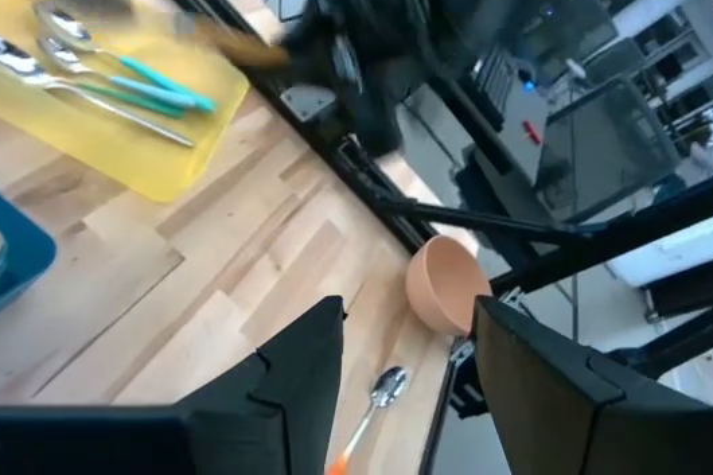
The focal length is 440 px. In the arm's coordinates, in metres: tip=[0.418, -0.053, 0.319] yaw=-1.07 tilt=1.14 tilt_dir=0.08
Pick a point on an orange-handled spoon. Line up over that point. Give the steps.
Orange-handled spoon: pixel (389, 386)
Where the gripper would land: (81, 467)
Gap right in the picture ≈ 0.296 m
Gap up in the picture ≈ 0.114 m
Picture right, in the arm's axes = (cos(yaw), sin(yaw)) = (cos(-1.07), sin(-1.07)) = (0.480, -0.877)
Picture up, in the arm's axes = (-sin(yaw), cos(yaw)) = (0.877, 0.480)
Move = gap right × picture right + gap up × picture up = 0.296 × (0.480, -0.877) + 0.114 × (0.877, 0.480) = (0.242, -0.205) m
Target = tip + move = (0.418, -0.053) + (0.242, -0.205) = (0.660, -0.258) m
Length of the move = √(0.242² + (-0.205)²) = 0.317 m
Lined up already (within 0.02 m)? 0.317 ≥ 0.02, so no
